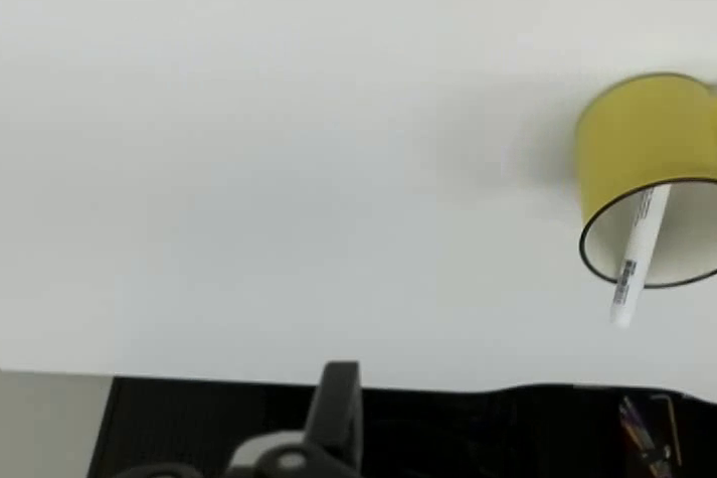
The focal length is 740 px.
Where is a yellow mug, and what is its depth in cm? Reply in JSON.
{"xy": [649, 133], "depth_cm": 38.6}
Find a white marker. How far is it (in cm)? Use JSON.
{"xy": [639, 256], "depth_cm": 42.1}
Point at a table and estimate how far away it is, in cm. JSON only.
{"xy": [229, 189], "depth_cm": 49.6}
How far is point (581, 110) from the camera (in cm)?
43.6
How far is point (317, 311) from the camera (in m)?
0.625
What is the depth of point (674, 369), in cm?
71.1
